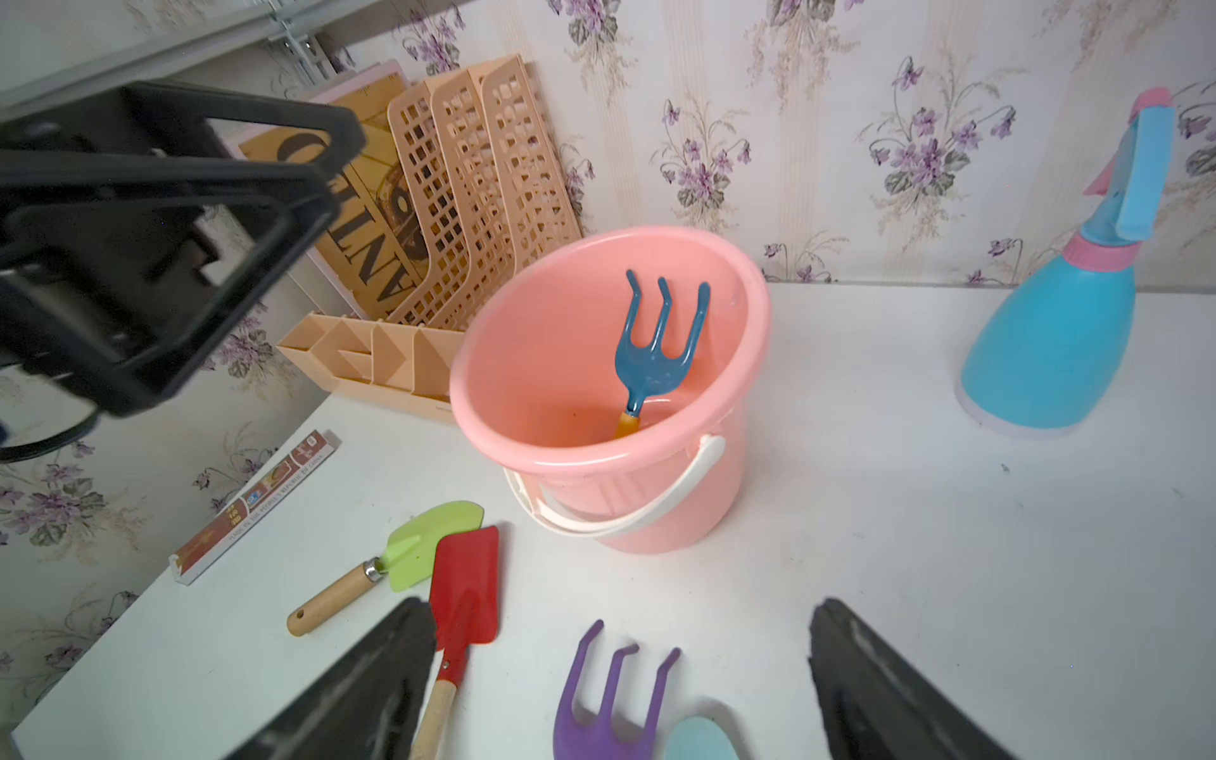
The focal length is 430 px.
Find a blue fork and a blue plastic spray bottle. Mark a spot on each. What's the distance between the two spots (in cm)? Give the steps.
Blue fork: at (652, 375), depth ≈ 37.4 cm
Blue plastic spray bottle: at (1045, 357), depth ≈ 30.9 cm
Offset in the image plane ≈ 27.9 cm
Depth offset = 37.4 - 30.9 = 6.5 cm
Total distance = √(offset in the image plane² + depth offset²) = √(27.9² + 6.5²) = 28.6 cm
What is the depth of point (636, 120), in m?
0.534
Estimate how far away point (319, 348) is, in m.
0.566
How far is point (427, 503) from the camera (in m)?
0.463
